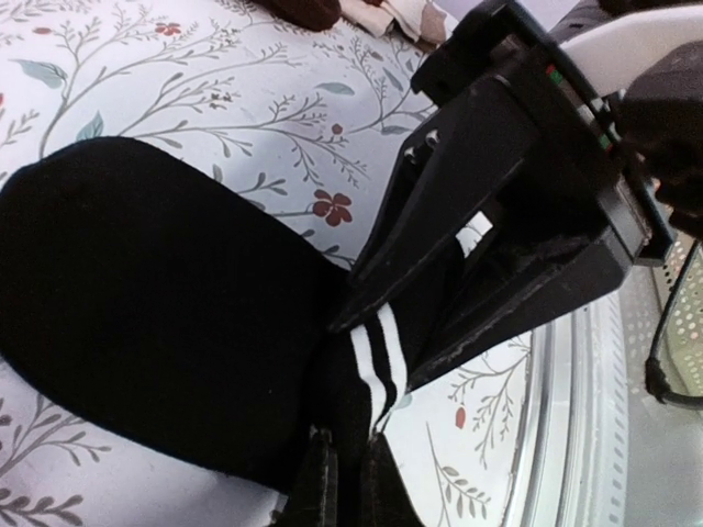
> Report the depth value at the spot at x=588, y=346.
I'd say 206 mm.
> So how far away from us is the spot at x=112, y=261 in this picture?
Roughly 84 mm.
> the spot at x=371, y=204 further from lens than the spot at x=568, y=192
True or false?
True
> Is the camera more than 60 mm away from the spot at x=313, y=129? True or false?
True
